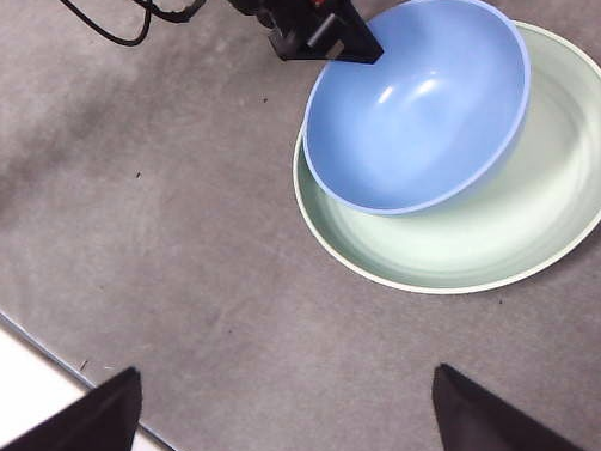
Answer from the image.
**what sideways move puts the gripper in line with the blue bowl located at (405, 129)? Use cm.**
Right by 8.0 centimetres.

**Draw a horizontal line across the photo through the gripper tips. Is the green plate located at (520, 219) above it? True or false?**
True.

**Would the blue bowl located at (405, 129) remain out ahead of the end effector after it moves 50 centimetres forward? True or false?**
False.

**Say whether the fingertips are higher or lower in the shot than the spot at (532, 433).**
Higher.

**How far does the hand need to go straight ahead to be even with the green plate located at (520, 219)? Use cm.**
Approximately 21.3 centimetres.

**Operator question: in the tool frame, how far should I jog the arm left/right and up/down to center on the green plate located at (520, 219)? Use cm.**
Right by 14.3 centimetres / down by 2.8 centimetres.

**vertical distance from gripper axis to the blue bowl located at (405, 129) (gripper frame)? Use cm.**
Up by 1.9 centimetres.

